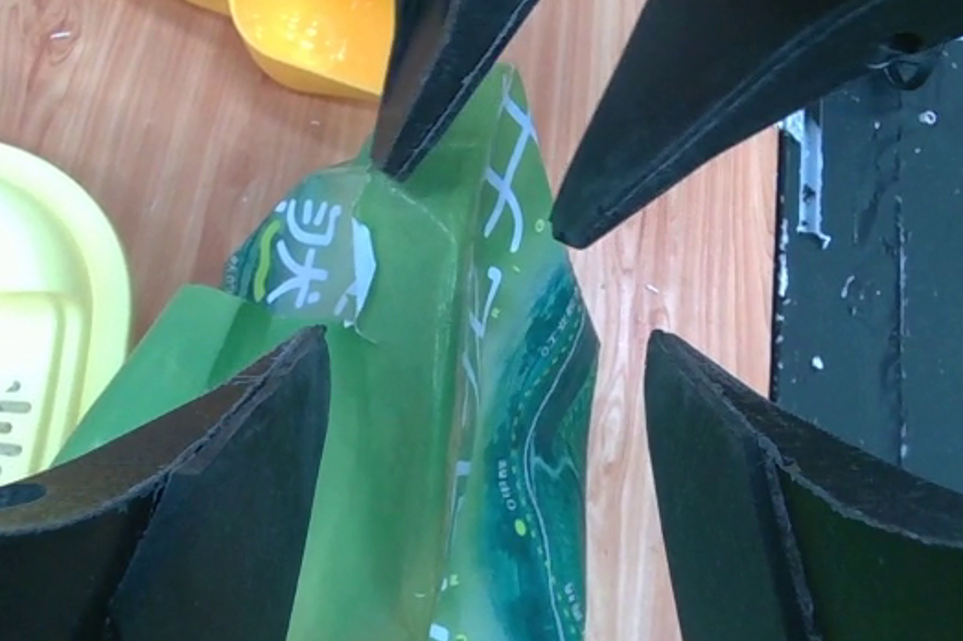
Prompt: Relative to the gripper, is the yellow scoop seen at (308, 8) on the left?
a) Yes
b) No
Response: a

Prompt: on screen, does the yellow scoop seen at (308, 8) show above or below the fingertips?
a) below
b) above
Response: b

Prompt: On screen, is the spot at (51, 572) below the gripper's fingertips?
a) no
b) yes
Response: b

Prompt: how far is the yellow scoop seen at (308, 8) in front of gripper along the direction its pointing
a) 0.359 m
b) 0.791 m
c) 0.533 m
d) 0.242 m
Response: d

